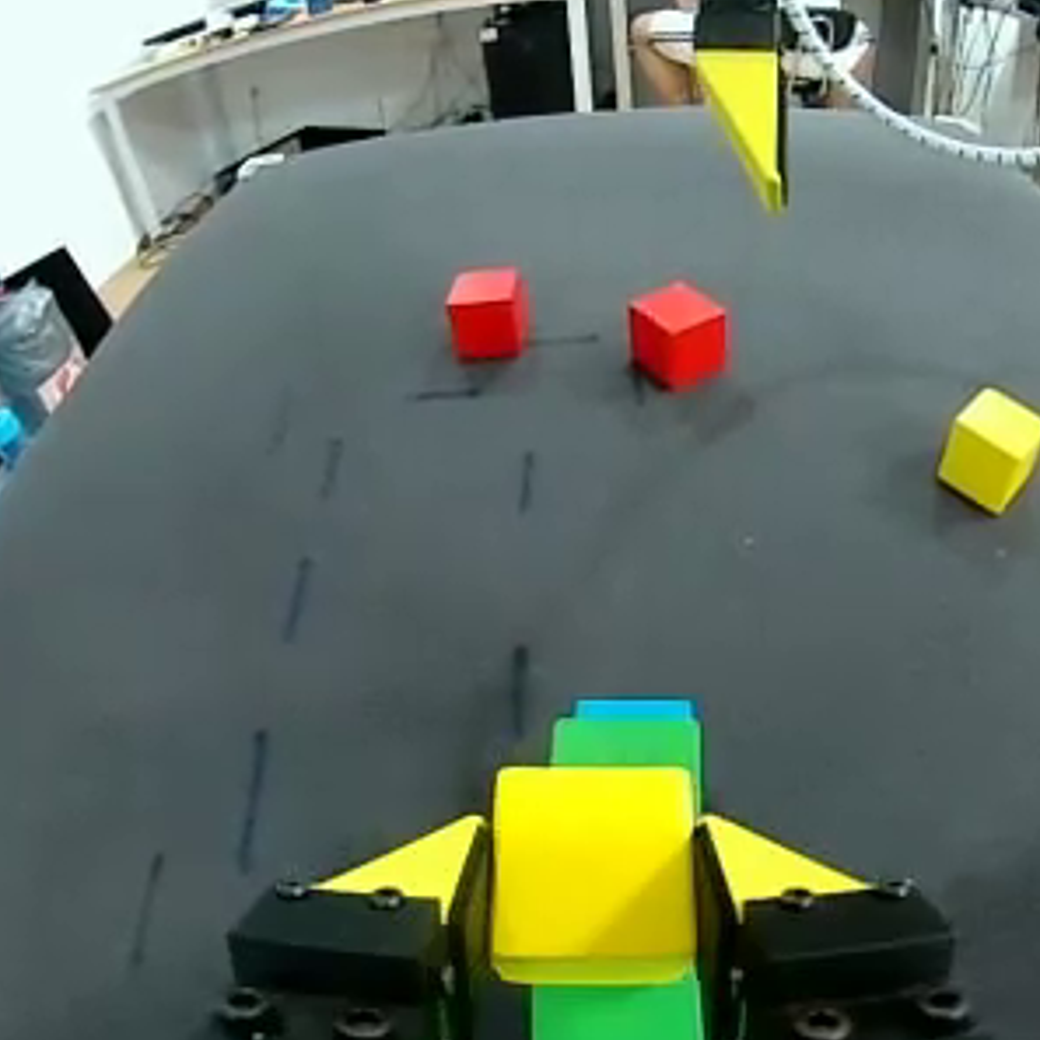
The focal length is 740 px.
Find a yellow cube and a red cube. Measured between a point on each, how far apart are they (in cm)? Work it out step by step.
Yellow cube: pixel (593, 838), depth ≈ 10.9 cm
Red cube: pixel (677, 330), depth ≈ 28.8 cm
Offset across the image ≈ 13.7 cm
Depth offset = 28.8 - 10.9 = 17.9 cm
Distance = √(offset across the image² + depth offset²) = √(13.7² + 17.9²) = 22.5 cm
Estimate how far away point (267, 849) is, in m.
0.193
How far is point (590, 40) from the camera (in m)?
2.005
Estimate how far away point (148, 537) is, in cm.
28.0
